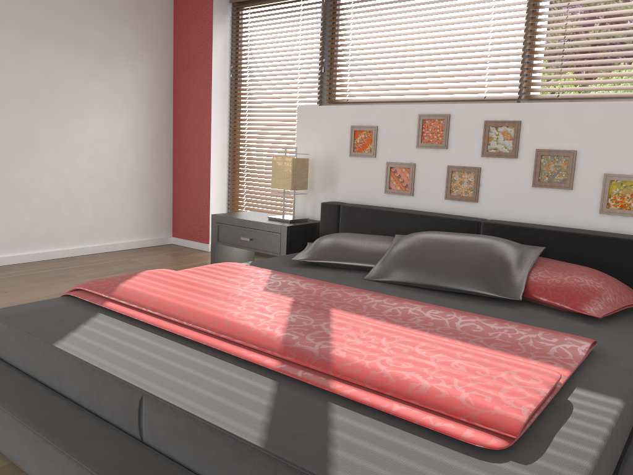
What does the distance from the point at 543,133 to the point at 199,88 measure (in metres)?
2.85

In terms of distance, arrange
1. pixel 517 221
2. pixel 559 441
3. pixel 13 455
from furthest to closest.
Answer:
pixel 517 221 > pixel 13 455 > pixel 559 441

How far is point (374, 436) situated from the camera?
1153mm

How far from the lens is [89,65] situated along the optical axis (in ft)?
13.7

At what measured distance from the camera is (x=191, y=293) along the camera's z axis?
201cm

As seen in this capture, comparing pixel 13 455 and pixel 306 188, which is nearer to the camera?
pixel 13 455

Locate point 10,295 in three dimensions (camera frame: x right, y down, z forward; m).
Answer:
(-1.74, 0.33, 3.13)

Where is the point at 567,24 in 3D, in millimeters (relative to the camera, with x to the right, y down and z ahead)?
(1377, -1167, 3004)

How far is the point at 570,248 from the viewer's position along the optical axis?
267 cm

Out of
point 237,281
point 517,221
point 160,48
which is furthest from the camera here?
point 160,48

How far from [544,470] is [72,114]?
4.05 metres

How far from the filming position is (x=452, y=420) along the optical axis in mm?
1195

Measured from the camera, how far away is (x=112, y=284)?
6.84 feet

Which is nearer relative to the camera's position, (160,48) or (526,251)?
(526,251)

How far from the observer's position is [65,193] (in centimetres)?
415

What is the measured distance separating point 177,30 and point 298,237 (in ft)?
7.78

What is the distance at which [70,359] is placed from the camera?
1.51 meters

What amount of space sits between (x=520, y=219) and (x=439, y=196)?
0.49 m

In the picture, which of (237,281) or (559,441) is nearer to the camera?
(559,441)

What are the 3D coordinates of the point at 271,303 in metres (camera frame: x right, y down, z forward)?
(-0.16, 0.23, 1.93)

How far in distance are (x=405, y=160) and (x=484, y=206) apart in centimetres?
57

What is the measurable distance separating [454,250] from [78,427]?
1674mm

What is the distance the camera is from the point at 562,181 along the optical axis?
9.31 feet
